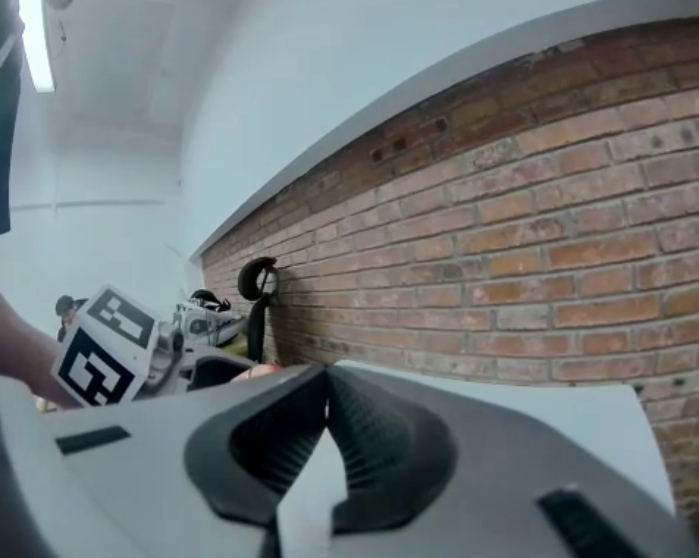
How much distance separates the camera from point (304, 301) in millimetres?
878

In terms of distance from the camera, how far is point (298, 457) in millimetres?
86

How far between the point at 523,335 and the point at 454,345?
0.521 ft

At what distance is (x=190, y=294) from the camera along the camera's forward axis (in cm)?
193.0

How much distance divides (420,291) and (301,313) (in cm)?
52.7

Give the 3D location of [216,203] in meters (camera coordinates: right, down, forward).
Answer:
(-0.753, -0.420, 1.096)

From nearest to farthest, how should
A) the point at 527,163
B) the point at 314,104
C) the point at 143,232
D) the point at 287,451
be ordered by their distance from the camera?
the point at 287,451 → the point at 527,163 → the point at 314,104 → the point at 143,232

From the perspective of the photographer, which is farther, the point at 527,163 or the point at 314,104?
the point at 314,104

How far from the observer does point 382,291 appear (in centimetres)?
62.4

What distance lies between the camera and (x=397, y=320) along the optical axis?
0.604m

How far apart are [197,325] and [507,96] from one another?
4.551 feet

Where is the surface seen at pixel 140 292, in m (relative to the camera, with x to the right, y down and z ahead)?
(-1.973, 0.172, 1.632)

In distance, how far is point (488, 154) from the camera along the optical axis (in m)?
0.386

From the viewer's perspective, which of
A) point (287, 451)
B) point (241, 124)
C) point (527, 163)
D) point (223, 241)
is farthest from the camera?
point (223, 241)

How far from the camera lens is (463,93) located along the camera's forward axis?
378 mm

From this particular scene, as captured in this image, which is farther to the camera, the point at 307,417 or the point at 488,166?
the point at 488,166

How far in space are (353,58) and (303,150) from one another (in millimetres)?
278

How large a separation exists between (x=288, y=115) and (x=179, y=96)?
2.077 metres

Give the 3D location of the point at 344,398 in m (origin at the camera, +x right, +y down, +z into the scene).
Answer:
(-0.002, 0.054, 0.095)

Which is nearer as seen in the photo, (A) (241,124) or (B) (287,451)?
(B) (287,451)

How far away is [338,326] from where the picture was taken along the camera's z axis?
0.763m

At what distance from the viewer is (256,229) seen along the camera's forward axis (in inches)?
42.76

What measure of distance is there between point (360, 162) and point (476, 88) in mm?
361
